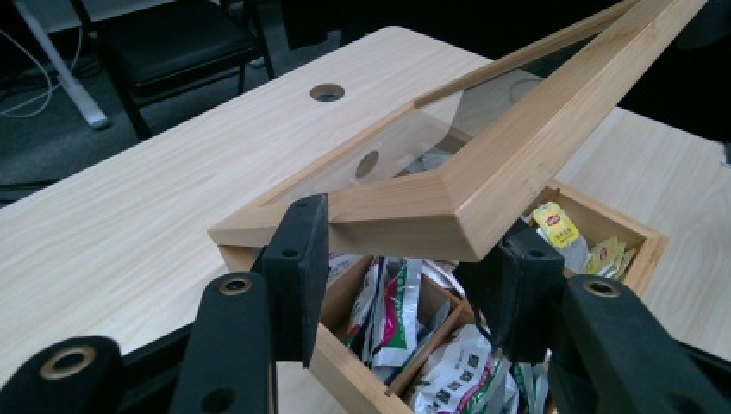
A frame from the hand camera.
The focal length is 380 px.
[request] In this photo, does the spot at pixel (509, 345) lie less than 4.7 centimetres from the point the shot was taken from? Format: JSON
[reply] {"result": false}
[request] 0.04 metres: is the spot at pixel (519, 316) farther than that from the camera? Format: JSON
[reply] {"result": true}
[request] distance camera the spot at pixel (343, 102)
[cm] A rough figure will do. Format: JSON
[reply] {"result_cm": 51}
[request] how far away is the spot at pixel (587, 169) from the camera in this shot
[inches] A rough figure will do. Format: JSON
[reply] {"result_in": 17}
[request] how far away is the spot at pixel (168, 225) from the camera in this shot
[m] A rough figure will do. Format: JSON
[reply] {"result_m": 0.37}
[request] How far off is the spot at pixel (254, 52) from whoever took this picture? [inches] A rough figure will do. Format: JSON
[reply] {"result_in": 44}
